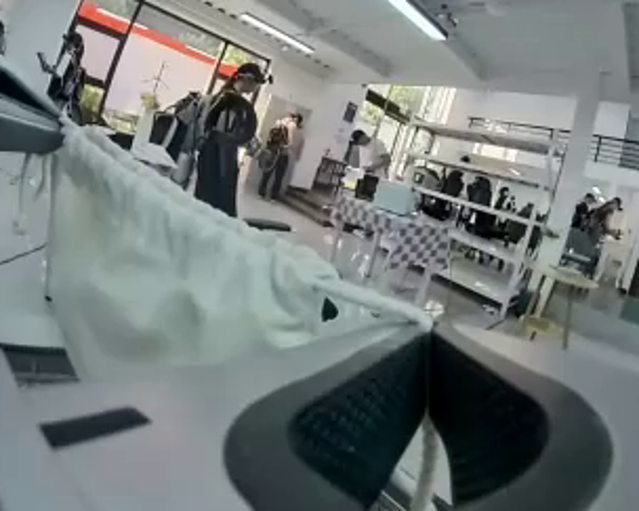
Prompt: How far are the surface at (373, 261) and the surface at (280, 200) from each other?
Response: Roughly 2.51 meters.

Prompt: Checking: how far is the surface at (280, 200) from my camera right now?
Response: I'd estimate 5.33 meters.

Prompt: Given 2.3 meters, is the surface at (385, 19) nearer the camera than that? Return a boolean.
Response: false

Prompt: What distance separates the surface at (373, 261) from the camera?
Response: Maybe 3.33 meters.

